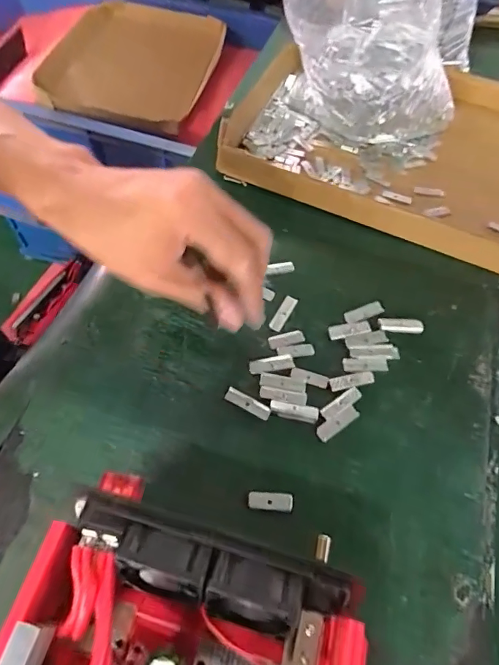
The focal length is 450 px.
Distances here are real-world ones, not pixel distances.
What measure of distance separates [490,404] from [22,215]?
3.114ft

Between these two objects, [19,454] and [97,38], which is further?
[97,38]

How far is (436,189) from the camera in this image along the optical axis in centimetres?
39.4

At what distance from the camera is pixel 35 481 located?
27.7cm

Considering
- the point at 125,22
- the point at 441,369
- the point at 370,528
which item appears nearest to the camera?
the point at 370,528

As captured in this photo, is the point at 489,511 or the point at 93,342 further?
the point at 93,342

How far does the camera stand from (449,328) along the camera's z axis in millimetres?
329

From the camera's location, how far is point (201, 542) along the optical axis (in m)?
0.212

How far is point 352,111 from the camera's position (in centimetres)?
36.7

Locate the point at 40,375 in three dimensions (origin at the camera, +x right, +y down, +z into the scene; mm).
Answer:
(-138, 26, 310)

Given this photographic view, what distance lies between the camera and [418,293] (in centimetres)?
34.3

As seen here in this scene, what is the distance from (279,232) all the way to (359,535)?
222 millimetres

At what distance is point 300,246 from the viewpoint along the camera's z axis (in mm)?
364

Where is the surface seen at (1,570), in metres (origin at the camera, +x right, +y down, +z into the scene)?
(-0.129, 0.121, 0.260)

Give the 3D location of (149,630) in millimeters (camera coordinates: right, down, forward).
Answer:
(-46, 135, 235)

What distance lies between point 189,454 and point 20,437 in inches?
4.09

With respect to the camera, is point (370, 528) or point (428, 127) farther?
point (428, 127)

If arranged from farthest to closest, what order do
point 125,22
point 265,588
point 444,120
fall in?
point 125,22, point 444,120, point 265,588

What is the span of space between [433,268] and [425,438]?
0.139 m

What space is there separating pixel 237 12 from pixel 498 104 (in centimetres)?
56.1

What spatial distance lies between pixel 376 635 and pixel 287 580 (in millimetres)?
77

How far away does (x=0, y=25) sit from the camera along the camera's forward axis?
84.3cm

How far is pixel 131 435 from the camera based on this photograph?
0.290 m
